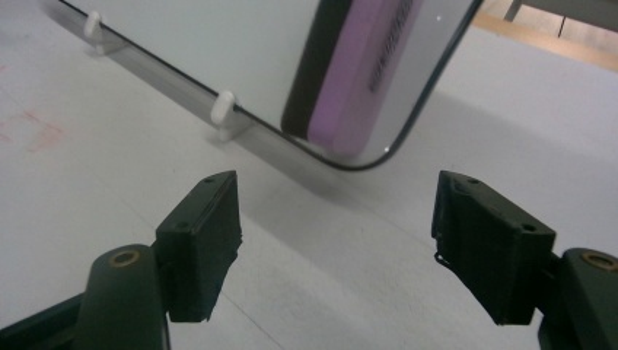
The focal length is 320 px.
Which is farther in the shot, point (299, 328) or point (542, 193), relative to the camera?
point (542, 193)

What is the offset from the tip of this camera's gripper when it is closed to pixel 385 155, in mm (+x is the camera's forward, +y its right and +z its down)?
(59, 33, -17)

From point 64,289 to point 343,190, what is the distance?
161 millimetres

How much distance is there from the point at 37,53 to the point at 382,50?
1.061ft

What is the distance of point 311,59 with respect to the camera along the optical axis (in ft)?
0.437

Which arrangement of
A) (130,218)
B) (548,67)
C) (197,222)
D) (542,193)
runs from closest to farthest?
(197,222) → (130,218) → (542,193) → (548,67)

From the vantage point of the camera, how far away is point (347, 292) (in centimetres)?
16.6

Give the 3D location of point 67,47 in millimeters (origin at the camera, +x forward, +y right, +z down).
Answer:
(297, -227, -120)

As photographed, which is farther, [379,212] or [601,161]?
[601,161]

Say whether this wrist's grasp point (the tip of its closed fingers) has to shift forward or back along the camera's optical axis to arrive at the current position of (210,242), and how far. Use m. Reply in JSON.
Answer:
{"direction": "back", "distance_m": 0.036}

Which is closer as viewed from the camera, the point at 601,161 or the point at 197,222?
the point at 197,222

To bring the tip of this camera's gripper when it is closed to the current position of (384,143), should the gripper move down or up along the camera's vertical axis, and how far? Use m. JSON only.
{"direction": "up", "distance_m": 0.023}

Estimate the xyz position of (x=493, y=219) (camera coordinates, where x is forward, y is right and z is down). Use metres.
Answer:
(0.074, 0.043, 0.011)

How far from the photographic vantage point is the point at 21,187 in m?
0.197

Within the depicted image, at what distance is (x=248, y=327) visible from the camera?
0.502ft

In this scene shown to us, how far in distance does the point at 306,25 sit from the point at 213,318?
6.64 inches

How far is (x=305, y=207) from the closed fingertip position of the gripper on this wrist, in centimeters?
8.7

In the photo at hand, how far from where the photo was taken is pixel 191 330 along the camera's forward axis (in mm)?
151

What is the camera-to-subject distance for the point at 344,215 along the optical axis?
195 millimetres

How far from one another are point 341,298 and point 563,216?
0.518 feet

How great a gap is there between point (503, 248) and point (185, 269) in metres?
0.071

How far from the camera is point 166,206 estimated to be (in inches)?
7.63

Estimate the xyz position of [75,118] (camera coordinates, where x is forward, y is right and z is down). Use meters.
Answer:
(0.237, -0.176, -0.042)

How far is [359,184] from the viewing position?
211 mm

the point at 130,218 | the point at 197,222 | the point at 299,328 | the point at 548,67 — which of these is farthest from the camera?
the point at 548,67

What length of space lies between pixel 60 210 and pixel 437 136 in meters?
0.260

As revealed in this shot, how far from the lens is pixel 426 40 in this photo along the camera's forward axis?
0.159 m
